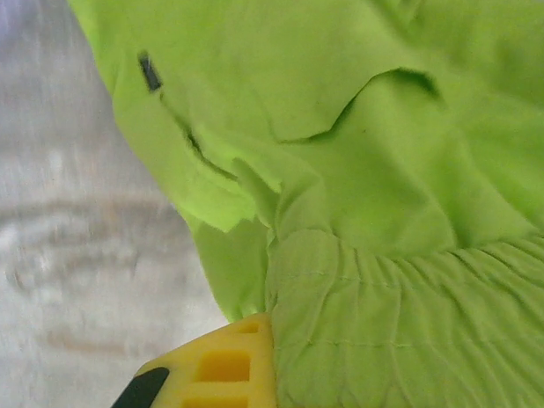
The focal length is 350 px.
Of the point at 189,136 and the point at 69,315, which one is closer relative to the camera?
the point at 189,136

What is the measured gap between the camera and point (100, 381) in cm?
30.4

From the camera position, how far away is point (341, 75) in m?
0.238

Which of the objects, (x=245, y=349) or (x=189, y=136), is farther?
(x=189, y=136)

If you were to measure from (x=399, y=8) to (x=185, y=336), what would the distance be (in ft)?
1.065

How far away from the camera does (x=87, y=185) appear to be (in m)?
0.297

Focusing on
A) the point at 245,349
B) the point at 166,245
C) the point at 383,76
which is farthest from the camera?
the point at 166,245

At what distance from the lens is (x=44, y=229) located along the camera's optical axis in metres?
0.292

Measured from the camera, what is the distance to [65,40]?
290 mm

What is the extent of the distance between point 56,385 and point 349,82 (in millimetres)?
345

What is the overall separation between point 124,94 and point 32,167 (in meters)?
0.101

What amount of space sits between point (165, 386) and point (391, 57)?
0.794 ft

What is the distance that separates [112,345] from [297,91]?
0.268 m

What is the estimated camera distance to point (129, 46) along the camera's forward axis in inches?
10.81

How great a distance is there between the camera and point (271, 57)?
0.255 m

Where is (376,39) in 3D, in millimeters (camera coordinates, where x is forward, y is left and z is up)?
(239, -73, 116)

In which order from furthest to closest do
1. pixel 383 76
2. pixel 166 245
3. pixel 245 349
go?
pixel 166 245
pixel 383 76
pixel 245 349

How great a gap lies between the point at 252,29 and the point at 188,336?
10.56 inches

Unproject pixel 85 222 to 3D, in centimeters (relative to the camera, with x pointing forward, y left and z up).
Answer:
(29.8, 16.1, -1.6)

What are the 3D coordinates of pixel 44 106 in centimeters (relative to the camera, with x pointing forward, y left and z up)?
(28.9, 19.2, 8.2)

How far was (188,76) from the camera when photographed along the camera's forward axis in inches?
10.32

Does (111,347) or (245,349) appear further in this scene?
(111,347)

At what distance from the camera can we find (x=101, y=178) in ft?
0.982
